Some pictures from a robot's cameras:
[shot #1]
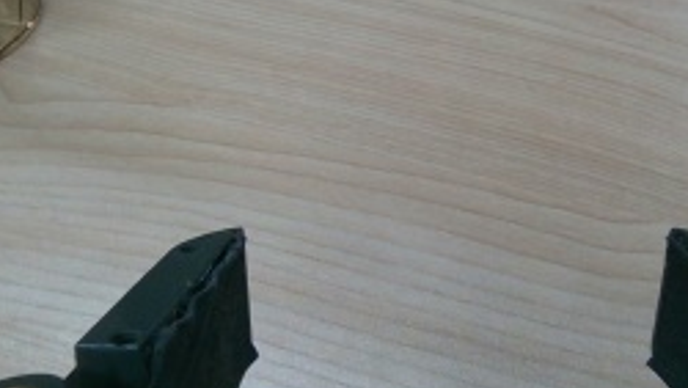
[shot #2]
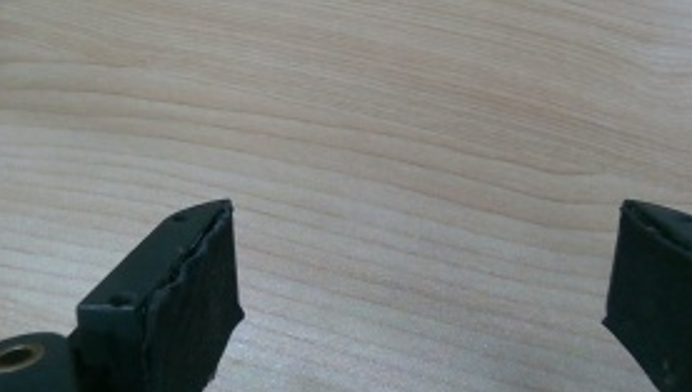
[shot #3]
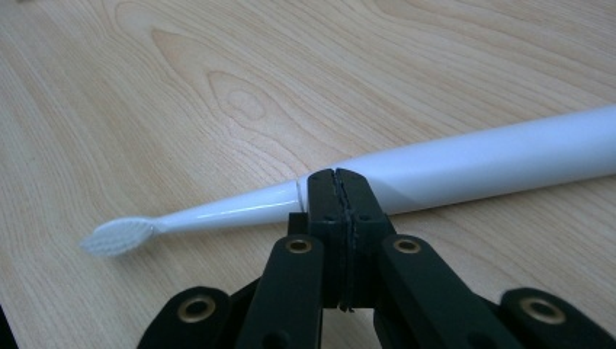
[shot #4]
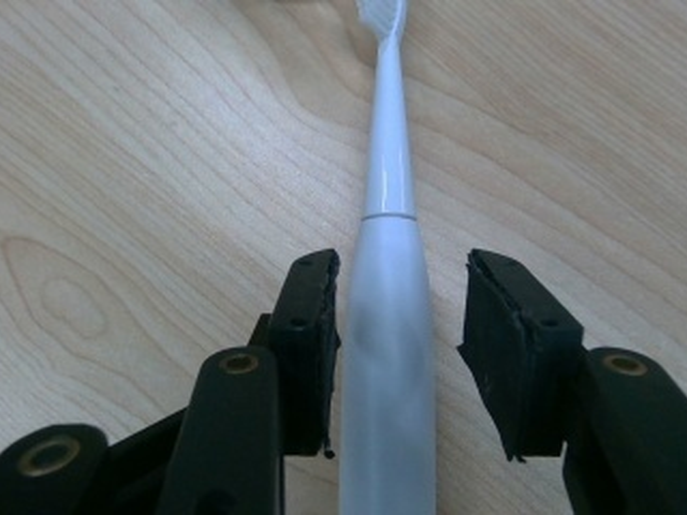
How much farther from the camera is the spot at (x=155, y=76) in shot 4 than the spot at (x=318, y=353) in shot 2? 0.022 meters
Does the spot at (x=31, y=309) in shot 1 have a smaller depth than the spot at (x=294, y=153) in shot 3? nope
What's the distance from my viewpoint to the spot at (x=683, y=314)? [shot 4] 0.135 meters
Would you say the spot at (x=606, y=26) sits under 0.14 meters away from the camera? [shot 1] nope
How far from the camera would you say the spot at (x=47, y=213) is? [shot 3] 0.141 meters
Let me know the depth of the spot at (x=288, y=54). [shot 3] 0.170 meters
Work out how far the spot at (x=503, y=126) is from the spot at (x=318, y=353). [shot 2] 0.090 meters
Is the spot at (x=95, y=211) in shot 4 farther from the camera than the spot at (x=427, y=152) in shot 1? nope
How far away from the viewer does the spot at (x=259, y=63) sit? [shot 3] 0.169 meters
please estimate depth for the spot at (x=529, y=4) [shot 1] 0.230 meters
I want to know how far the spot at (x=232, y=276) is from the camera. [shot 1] 0.091 meters
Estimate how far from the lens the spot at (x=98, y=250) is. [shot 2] 0.157 meters
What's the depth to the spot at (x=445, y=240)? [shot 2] 0.148 meters
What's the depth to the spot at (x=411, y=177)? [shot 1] 0.185 meters
